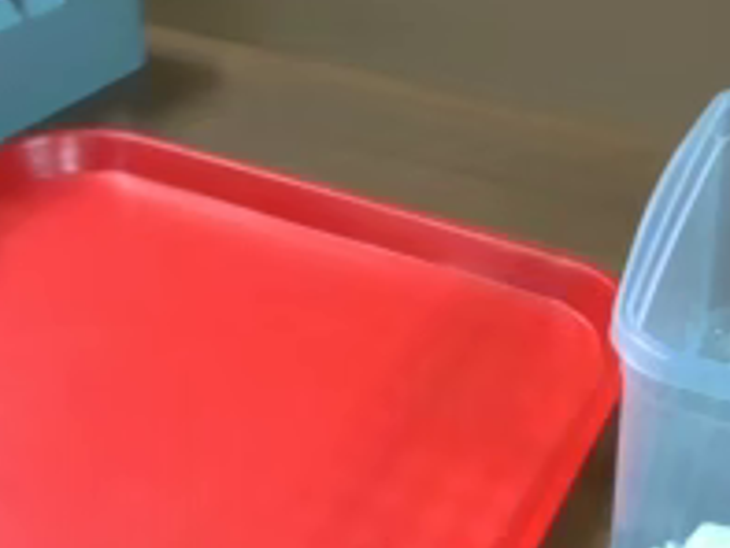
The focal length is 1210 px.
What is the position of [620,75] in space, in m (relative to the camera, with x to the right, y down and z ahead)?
(0.133, -0.103, 0.608)

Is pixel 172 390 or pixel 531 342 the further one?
pixel 531 342

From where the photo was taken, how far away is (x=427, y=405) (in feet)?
1.364

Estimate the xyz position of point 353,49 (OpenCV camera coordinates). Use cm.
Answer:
(-0.5, -12.7, 67.4)

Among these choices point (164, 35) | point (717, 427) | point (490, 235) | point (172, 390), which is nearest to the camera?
point (717, 427)

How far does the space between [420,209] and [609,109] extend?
142 mm

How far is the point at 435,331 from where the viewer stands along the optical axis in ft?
1.485

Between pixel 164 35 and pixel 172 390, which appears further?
pixel 164 35

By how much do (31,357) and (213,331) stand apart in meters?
0.062

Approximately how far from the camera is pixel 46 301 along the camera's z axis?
463 millimetres

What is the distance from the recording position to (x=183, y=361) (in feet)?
1.423

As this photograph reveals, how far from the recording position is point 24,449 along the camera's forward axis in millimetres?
393

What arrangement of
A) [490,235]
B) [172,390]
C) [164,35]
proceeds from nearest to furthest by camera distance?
[172,390] → [490,235] → [164,35]

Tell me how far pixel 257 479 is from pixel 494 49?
0.325m

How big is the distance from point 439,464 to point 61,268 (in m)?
0.181

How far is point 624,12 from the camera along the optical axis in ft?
1.936

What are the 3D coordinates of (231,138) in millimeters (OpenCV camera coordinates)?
(-64, -67, 595)

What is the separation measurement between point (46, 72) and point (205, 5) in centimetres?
13.5

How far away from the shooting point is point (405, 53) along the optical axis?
25.99 inches

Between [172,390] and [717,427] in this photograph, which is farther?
[172,390]

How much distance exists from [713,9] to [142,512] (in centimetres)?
36.5

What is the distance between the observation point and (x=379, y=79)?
66.7 centimetres

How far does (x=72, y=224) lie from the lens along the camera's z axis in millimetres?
513
